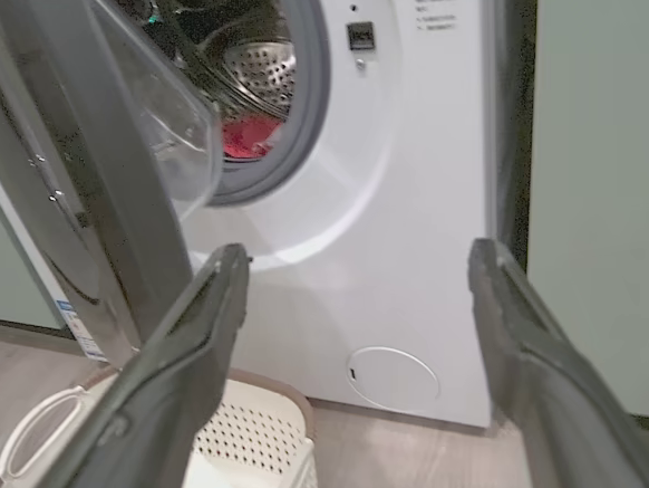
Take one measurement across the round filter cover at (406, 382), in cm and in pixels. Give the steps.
Actual span ~ 11.1 cm
Edges: (347, 371), (441, 389)
Span in the image = sqrt((441 - 347)**2 + (389 - 371)**2) = 96 px
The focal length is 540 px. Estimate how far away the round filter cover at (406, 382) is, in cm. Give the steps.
Depth = focal length * actual span / span in the image = 540 * 11.1 / 96 = 62.4 cm
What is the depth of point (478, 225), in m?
0.485
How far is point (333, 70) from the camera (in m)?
0.469
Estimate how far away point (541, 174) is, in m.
0.450
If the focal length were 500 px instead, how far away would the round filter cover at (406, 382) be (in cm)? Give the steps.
Depth = focal length * actual span / span in the image = 500 * 11.1 / 96 = 57.8 cm
